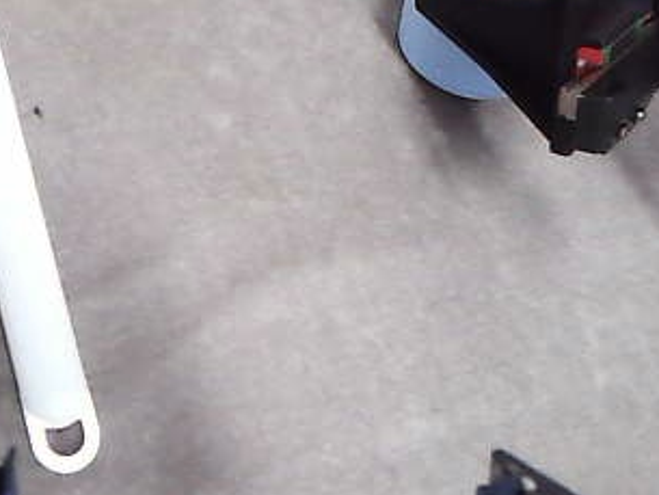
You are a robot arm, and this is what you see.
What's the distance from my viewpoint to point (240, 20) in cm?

37.2

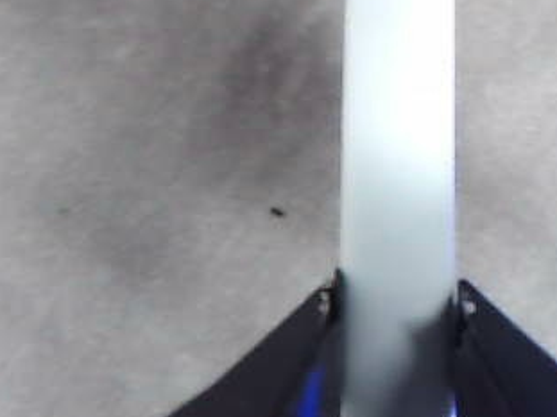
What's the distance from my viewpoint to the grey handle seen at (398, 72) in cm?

11.5

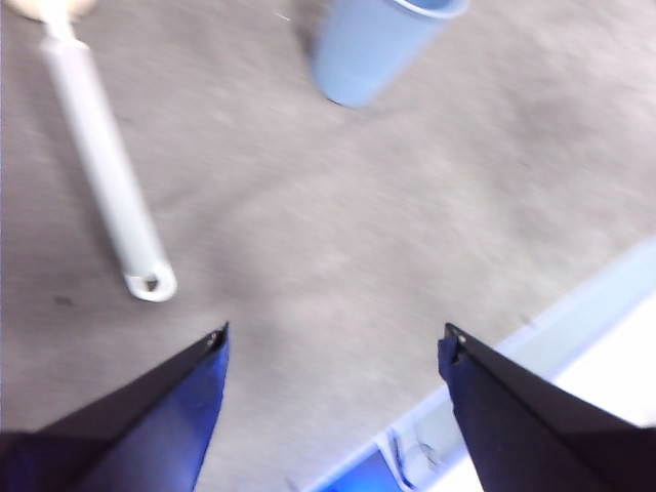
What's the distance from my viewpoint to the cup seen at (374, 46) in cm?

32.1

